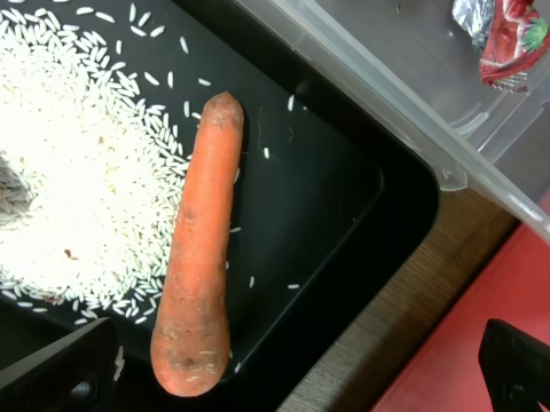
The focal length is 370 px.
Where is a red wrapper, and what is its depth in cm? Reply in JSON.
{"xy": [523, 38], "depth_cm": 15.7}
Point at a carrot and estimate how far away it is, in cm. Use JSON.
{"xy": [189, 348], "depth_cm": 17.0}
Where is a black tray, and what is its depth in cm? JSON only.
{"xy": [337, 200], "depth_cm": 19.7}
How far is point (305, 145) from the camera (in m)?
0.184
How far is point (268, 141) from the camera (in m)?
0.180
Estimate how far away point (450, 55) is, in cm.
18.2
